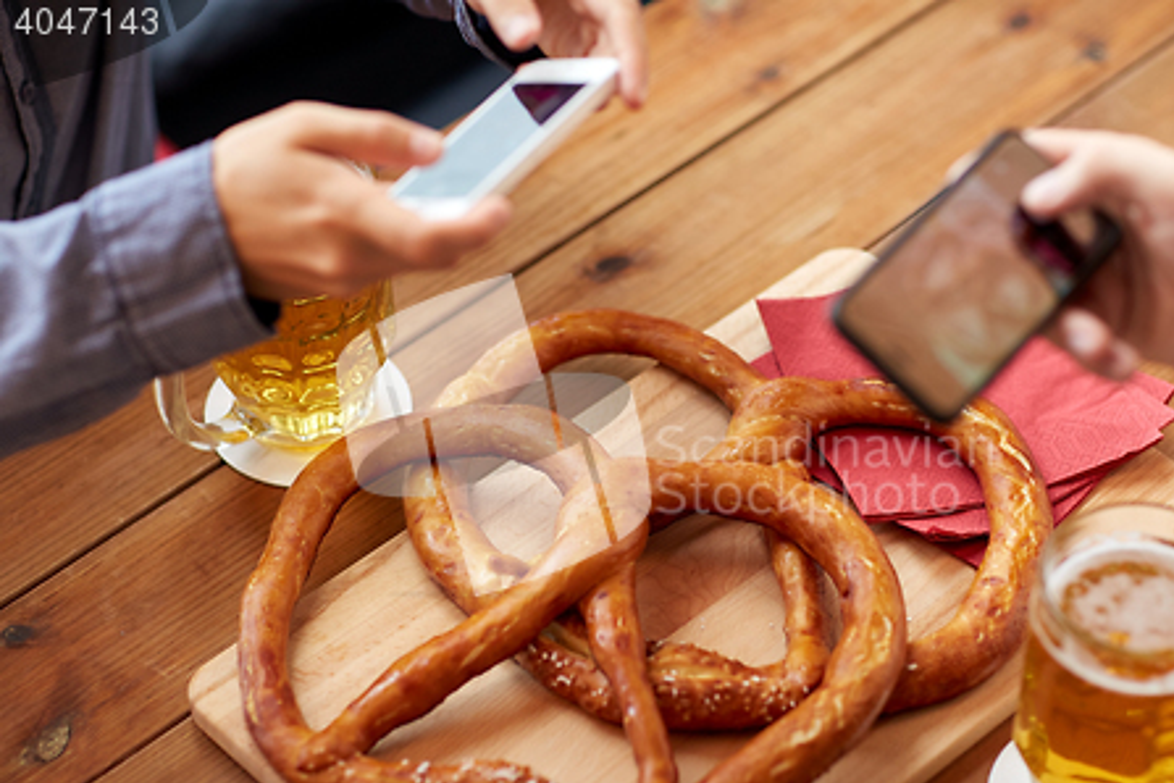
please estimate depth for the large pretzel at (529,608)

Maybe 31.8 in.

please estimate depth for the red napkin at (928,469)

Maybe 35.2 in.

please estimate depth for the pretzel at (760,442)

Maybe 34.8 in.

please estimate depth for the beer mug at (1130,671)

Maybe 27.0 in.

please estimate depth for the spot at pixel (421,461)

Maybe 35.5 in.

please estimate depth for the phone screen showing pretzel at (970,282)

Maybe 28.6 in.

